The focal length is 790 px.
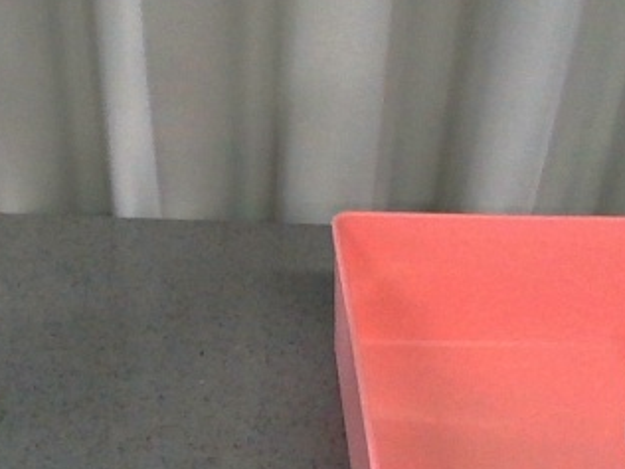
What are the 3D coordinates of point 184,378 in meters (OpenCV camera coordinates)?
(-0.089, 0.100, 0.543)

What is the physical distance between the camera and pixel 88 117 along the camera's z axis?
0.704m

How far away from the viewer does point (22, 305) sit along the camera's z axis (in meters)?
0.602

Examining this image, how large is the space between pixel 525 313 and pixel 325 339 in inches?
5.66

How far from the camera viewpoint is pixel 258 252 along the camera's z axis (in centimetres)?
68.9

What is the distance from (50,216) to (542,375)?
1.472 ft

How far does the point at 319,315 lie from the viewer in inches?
24.14

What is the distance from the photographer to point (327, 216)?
743 mm

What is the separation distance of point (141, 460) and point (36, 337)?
0.491 feet

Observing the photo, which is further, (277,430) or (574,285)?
(574,285)

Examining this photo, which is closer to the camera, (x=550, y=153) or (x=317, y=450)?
(x=317, y=450)

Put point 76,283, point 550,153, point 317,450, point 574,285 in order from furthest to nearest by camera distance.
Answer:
point 550,153
point 76,283
point 574,285
point 317,450

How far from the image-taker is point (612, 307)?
1.922 feet

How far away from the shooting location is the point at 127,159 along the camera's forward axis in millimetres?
696

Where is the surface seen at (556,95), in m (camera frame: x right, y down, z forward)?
(0.198, -0.114, 0.666)

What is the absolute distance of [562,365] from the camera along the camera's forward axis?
57.7 centimetres

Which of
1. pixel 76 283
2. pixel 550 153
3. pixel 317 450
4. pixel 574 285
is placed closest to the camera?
pixel 317 450

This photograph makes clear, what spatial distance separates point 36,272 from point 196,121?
18.9 centimetres

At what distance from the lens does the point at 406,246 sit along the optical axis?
21.69 inches

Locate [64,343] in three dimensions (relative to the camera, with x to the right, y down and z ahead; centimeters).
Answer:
(-18.2, 8.0, 56.5)

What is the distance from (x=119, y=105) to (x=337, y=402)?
317mm

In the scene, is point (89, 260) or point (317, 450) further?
point (89, 260)

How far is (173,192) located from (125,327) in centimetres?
16.7
